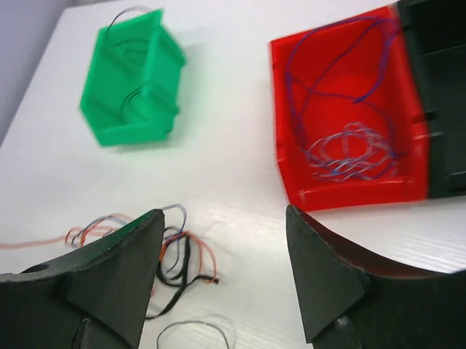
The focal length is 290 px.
> Let me know whether the boxy green bin near (128, 105) exceeds 5 centimetres in width. (yes/no)
Yes.
> Give me the depth of the boxy green bin near (128, 105).
47.0 centimetres.
> which is deeper the black bin near (434, 23) or the glossy red plastic bin near (353, 75)
The glossy red plastic bin.
> The boxy green bin near (128, 105): how long?
19.0 centimetres.
